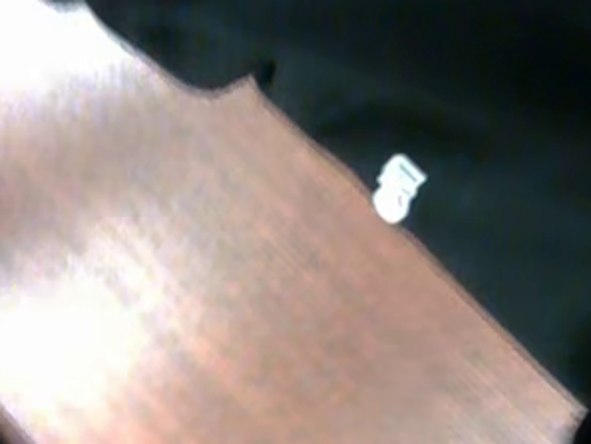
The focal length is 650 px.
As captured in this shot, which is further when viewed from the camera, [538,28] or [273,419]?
[273,419]

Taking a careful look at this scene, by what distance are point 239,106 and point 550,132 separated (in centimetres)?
9.8

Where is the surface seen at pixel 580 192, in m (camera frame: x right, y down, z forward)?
(0.050, -0.005, 0.108)

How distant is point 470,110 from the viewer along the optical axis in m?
0.112

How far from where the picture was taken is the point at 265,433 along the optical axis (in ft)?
0.695

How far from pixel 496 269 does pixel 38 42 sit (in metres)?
0.171

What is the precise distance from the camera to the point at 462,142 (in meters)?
0.121

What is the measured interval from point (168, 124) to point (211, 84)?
0.051 m

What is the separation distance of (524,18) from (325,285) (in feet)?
0.327

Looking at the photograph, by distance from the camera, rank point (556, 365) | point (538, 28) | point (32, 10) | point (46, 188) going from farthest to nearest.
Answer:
point (46, 188) > point (32, 10) > point (556, 365) > point (538, 28)

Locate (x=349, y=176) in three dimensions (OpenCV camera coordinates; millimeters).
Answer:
(14, -12, 167)

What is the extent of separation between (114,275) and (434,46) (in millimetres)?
161

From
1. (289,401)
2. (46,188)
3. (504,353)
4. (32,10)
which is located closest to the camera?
(504,353)

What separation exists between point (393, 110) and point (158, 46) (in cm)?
5.8

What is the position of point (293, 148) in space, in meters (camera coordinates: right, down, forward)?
(0.000, -0.020, 0.175)

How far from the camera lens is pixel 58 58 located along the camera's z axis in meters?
0.222

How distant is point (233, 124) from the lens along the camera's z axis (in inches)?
7.30

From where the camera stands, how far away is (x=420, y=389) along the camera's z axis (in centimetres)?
17.1

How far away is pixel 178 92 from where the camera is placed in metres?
0.195

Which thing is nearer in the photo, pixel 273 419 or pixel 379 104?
pixel 379 104

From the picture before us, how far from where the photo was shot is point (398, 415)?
6.99 inches

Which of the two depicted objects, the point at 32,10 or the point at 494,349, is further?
the point at 32,10

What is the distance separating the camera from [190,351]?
0.223 m
